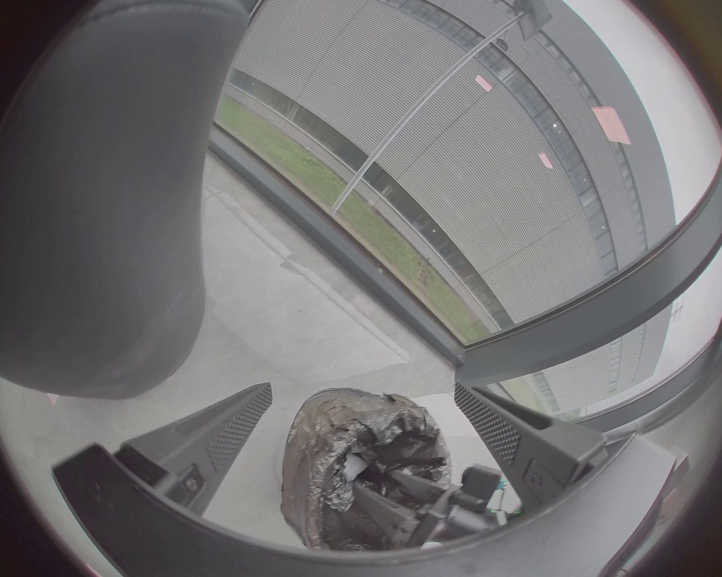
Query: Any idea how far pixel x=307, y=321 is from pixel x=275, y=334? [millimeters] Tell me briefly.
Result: The distance of pixel x=307, y=321 from pixel x=275, y=334 is about 80 mm.
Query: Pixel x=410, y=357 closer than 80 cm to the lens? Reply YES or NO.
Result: YES
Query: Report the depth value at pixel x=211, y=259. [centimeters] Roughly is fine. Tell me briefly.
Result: The z-distance from the camera to pixel x=211, y=259 is 35 cm.
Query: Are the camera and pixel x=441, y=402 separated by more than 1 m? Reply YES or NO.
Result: NO
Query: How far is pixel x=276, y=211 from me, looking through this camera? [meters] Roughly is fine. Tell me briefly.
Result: Seen from the camera, pixel x=276, y=211 lies at a depth of 0.51 m.
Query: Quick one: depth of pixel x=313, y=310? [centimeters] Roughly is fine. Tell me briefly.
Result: Measured from the camera, pixel x=313, y=310 is 46 cm away.
